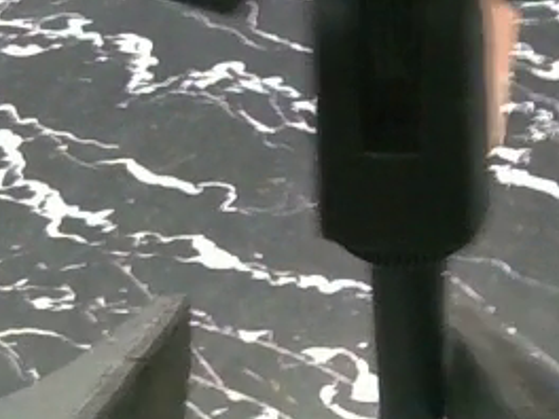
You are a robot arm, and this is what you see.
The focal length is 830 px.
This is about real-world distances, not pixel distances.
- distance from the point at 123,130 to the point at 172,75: 2 in
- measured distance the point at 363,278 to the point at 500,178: 4 in
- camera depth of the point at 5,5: 23 in
